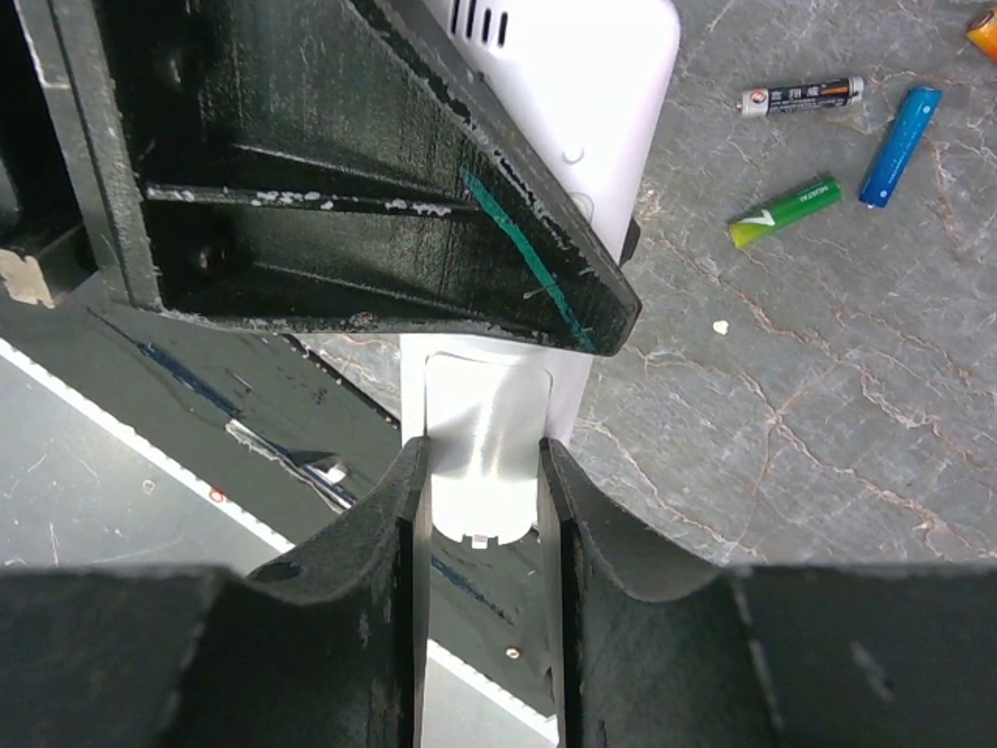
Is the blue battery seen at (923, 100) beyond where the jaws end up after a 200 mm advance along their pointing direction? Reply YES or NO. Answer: NO
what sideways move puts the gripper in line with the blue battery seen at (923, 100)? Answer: right 159 mm
